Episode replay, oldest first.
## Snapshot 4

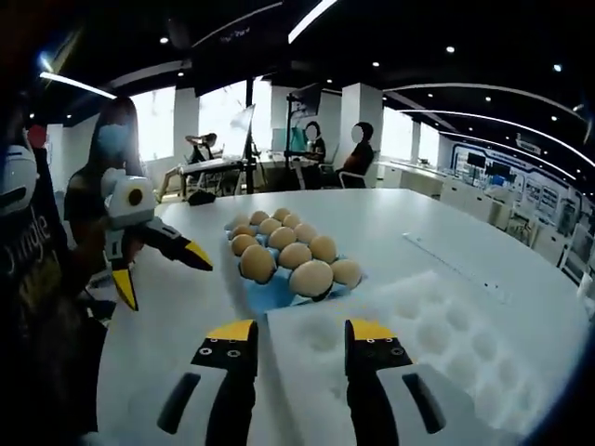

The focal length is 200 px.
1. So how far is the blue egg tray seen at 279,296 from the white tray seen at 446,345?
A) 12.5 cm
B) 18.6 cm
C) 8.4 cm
B
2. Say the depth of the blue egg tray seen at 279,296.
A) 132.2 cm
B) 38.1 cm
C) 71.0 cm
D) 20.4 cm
D
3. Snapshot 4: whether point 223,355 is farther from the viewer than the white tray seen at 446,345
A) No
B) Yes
A
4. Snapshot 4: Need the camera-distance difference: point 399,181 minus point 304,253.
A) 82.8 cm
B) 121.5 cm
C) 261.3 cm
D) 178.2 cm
C
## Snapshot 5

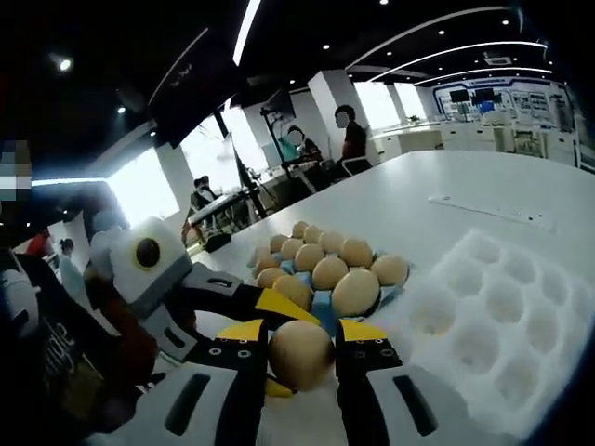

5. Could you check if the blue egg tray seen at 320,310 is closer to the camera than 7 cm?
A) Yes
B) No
B
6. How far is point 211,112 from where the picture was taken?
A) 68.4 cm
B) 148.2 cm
A
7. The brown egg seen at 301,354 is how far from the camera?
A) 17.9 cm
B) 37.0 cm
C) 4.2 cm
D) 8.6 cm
D
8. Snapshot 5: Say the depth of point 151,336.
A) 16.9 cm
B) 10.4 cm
B
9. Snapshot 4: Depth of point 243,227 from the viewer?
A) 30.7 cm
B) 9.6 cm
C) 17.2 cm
A
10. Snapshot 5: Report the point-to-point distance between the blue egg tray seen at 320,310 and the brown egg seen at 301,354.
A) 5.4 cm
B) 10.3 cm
B
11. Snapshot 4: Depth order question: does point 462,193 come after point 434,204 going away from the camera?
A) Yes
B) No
A
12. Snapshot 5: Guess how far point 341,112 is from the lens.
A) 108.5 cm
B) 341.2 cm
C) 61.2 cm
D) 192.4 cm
D
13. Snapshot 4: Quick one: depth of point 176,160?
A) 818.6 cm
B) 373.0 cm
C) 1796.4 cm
B
